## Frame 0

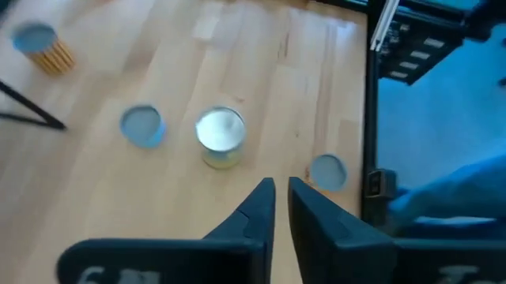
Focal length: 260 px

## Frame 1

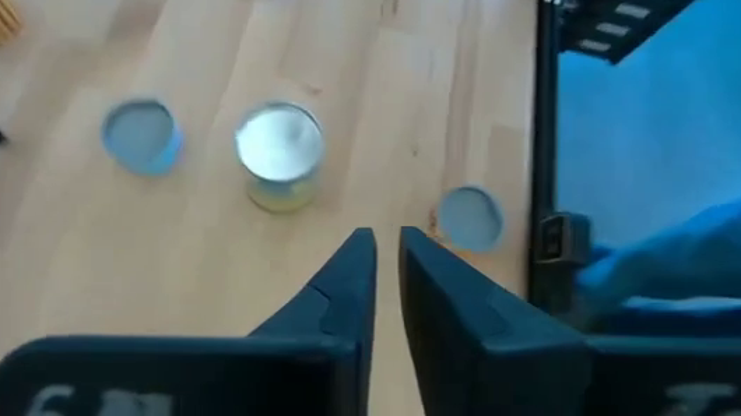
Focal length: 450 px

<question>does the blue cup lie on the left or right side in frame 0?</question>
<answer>Left</answer>
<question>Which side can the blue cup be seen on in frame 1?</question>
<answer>Left</answer>
